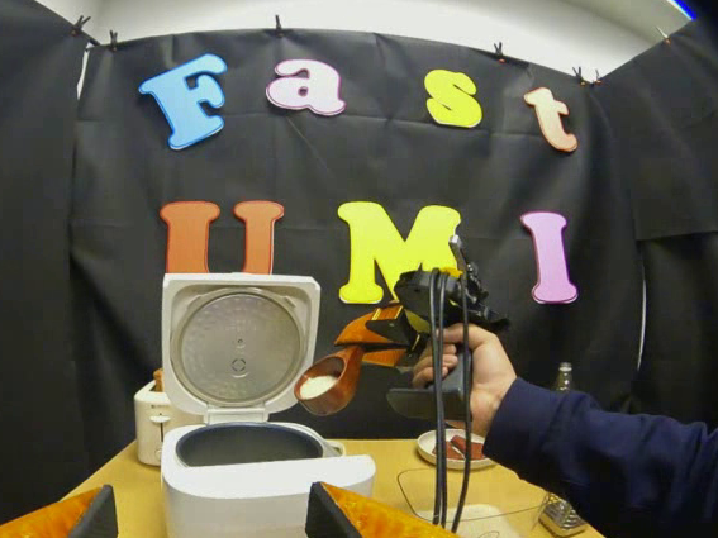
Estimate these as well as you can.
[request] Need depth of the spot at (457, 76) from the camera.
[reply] 1115 mm
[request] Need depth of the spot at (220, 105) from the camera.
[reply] 1009 mm
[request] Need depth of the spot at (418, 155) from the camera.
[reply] 1075 mm
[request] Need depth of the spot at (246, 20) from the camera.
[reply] 1061 mm
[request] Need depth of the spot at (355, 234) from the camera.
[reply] 1020 mm
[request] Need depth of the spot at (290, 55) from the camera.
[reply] 1069 mm
